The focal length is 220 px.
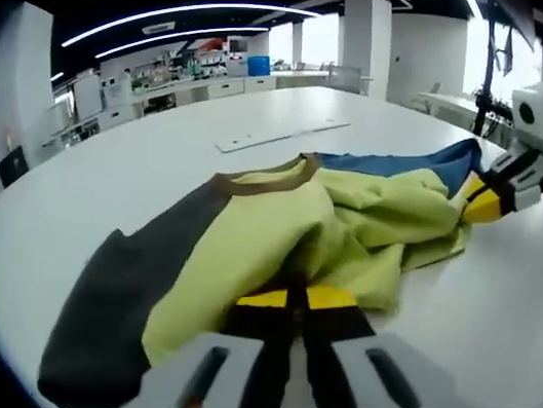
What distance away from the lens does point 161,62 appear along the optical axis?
4.49 metres

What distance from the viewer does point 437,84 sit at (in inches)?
81.32

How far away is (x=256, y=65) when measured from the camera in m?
2.19

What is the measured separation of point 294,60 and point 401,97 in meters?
3.41

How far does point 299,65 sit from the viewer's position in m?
4.37

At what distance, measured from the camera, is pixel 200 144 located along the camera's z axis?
0.38 m

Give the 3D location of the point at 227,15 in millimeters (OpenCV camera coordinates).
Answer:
(-1460, -5319, 4382)

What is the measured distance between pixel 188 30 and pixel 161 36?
0.83 m

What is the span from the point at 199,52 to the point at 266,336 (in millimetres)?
6540

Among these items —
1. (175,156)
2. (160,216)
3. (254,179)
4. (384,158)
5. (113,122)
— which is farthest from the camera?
(113,122)

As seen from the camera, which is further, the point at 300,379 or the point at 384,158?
the point at 384,158

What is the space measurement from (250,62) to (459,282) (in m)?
2.74

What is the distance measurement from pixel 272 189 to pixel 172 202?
117 mm

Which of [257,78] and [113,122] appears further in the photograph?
[257,78]

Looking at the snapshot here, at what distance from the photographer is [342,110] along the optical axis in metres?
0.56

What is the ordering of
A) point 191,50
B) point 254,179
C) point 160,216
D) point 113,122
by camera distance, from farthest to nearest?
point 191,50 > point 113,122 > point 254,179 > point 160,216

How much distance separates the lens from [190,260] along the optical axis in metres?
0.15

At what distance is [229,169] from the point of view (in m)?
0.29

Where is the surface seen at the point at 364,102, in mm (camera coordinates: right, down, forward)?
(343, -381, 692)

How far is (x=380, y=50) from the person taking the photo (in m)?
3.09

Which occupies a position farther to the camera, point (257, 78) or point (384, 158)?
point (257, 78)

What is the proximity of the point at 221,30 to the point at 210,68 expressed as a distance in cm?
169.9

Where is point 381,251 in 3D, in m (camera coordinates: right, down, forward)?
(0.079, 0.035, 0.140)
